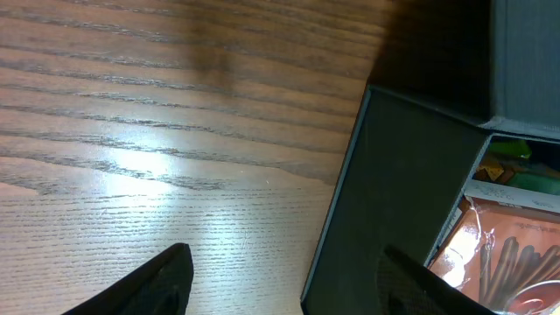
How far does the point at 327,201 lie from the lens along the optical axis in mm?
197

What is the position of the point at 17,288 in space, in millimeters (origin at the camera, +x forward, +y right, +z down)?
(170, -159, 79)

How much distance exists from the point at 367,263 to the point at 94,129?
6.30 inches

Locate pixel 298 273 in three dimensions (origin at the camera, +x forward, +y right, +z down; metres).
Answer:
(0.220, 0.013, 0.090)

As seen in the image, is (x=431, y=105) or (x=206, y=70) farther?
(x=206, y=70)

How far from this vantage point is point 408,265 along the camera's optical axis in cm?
7.7

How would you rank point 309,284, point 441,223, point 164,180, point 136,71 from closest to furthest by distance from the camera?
point 441,223, point 136,71, point 164,180, point 309,284

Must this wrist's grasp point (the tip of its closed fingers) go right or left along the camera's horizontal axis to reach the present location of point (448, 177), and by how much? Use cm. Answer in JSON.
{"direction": "right", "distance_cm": 6.6}

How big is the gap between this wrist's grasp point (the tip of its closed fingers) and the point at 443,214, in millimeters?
68

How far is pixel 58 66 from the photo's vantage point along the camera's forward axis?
0.13 metres

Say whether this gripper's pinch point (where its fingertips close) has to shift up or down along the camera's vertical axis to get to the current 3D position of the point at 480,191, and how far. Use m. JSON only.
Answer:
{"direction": "up", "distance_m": 0.020}

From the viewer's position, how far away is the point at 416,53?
16.5cm

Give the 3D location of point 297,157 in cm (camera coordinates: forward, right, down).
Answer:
(17.6, 1.0, 0.0)

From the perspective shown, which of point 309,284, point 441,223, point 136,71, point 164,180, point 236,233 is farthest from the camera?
point 309,284

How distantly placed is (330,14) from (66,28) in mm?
122

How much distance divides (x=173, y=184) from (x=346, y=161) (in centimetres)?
10.6

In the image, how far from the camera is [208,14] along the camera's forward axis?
0.13 metres

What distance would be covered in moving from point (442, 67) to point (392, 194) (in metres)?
0.09

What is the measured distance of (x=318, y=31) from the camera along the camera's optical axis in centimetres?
14.7

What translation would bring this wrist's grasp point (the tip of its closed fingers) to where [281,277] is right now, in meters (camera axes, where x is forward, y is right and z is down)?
(0.122, 0.001, 0.058)

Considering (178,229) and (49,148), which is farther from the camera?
(178,229)

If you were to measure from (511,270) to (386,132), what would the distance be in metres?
0.08

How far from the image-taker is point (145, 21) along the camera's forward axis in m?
0.13

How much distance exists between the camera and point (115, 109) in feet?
0.46

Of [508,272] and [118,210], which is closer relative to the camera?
[508,272]

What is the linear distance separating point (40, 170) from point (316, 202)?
0.16 meters

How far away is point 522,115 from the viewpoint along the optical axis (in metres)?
0.09
